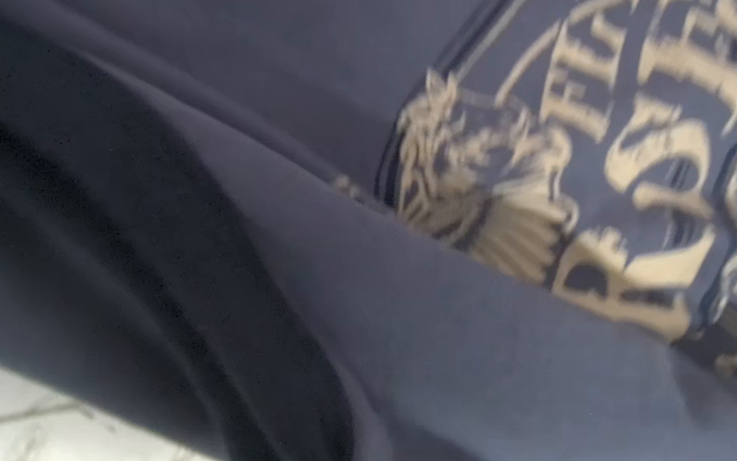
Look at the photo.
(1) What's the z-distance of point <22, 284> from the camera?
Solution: Approximately 0.103 metres.
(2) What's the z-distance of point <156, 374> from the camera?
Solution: Approximately 0.112 metres.
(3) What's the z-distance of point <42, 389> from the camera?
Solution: Approximately 0.108 metres.
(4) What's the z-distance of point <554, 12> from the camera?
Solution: Approximately 0.128 metres.
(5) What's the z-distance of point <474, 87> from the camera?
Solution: Approximately 0.125 metres.
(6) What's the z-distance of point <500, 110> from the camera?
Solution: Approximately 0.128 metres.
